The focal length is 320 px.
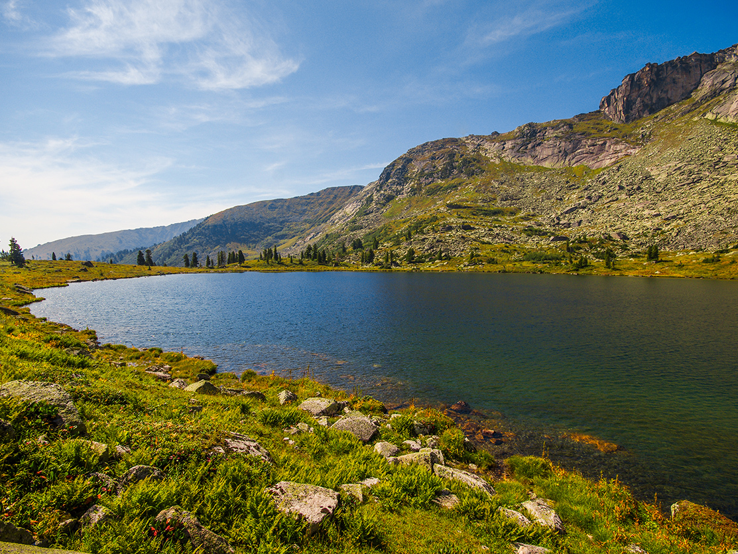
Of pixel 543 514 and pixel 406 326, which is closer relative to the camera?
pixel 543 514

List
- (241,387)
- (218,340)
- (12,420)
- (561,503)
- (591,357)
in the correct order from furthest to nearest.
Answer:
(218,340), (591,357), (241,387), (561,503), (12,420)

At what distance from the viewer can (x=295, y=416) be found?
1824 cm

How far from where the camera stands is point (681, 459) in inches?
899

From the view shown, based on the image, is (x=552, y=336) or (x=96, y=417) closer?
(x=96, y=417)

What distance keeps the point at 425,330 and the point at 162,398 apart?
159 ft

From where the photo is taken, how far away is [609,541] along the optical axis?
1247cm

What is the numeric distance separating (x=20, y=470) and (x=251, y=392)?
17176 mm

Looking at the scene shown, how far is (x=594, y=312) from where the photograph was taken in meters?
75.9

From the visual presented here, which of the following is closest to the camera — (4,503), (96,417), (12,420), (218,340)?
(4,503)

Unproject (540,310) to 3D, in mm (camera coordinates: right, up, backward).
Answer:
(42345, -8786, -78932)

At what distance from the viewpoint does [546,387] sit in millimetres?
34548

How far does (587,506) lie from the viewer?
1539cm

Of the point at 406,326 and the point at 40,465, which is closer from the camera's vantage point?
the point at 40,465

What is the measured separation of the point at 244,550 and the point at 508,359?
42269 mm

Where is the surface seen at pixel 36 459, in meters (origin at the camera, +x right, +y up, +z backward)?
(-9.22, -5.09, -8.58)

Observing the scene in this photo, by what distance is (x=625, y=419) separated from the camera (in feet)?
92.3

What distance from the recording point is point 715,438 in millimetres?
25421

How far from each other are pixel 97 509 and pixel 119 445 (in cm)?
328

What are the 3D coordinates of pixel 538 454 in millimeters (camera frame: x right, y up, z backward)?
(12169, -12957, -22982)

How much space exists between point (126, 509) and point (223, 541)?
2641 millimetres

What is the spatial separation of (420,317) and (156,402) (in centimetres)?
6163

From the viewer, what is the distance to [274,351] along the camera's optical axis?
153 ft
